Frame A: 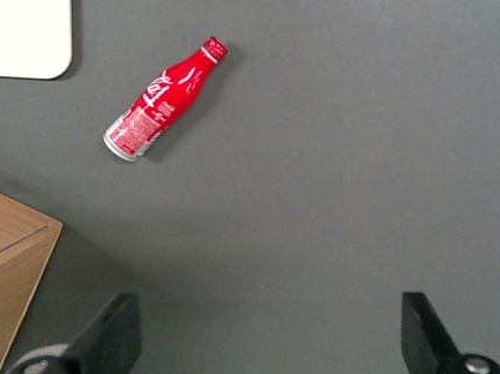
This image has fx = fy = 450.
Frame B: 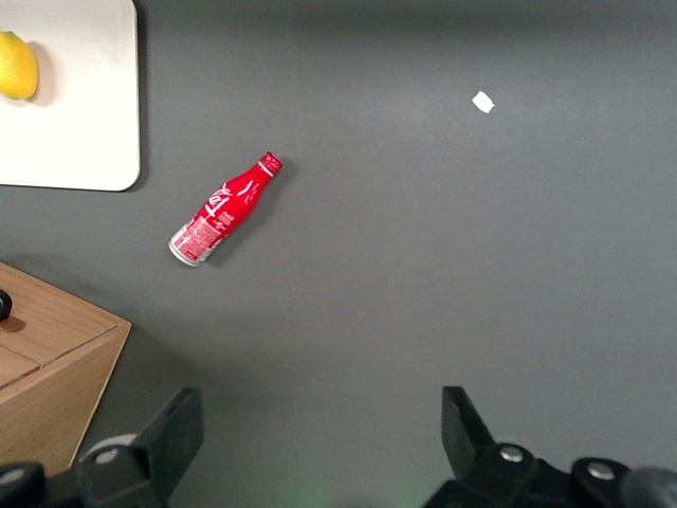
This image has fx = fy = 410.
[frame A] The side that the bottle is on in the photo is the left.
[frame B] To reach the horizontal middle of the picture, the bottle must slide right.
